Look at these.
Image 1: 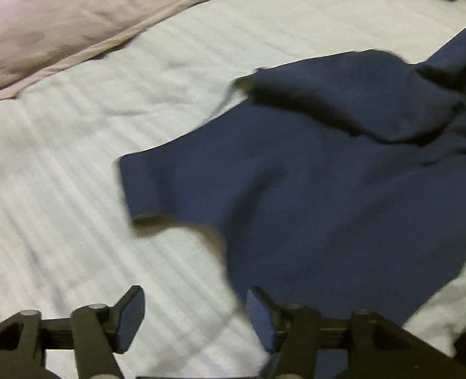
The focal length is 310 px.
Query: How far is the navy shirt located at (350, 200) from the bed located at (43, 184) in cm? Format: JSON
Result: {"value_cm": 34.7}
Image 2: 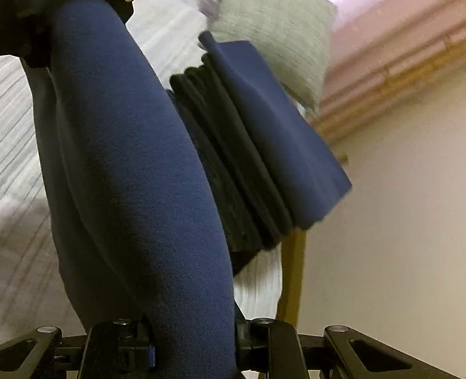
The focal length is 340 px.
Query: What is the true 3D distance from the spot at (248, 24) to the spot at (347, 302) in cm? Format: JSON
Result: {"value_cm": 107.8}
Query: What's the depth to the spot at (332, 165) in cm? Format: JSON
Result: {"value_cm": 60.1}
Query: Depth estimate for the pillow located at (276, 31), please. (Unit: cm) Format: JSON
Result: {"value_cm": 85.6}
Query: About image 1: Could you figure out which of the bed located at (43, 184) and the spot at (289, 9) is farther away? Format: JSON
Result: {"value": "spot at (289, 9)"}
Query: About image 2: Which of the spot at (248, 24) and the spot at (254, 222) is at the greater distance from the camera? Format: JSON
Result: {"value": "spot at (248, 24)"}
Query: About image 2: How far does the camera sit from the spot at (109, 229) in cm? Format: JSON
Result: {"value_cm": 10.5}
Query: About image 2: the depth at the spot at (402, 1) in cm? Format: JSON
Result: {"value_cm": 142.6}
